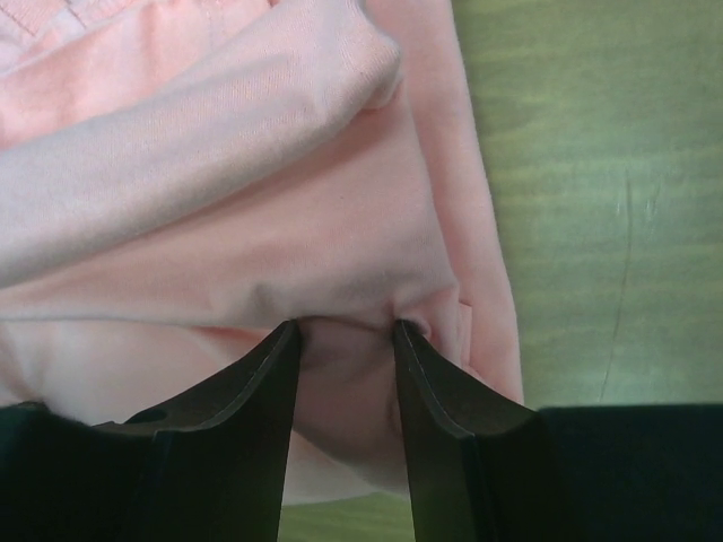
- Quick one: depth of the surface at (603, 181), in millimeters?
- about 135 millimeters
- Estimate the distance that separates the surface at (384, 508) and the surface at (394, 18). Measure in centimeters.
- about 17.6 centimeters
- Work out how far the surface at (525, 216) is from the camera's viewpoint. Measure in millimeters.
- about 143 millimeters
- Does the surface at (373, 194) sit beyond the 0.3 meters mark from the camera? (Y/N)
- N
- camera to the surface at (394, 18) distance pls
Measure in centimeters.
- about 13.8 centimeters
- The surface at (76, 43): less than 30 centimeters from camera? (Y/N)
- Y
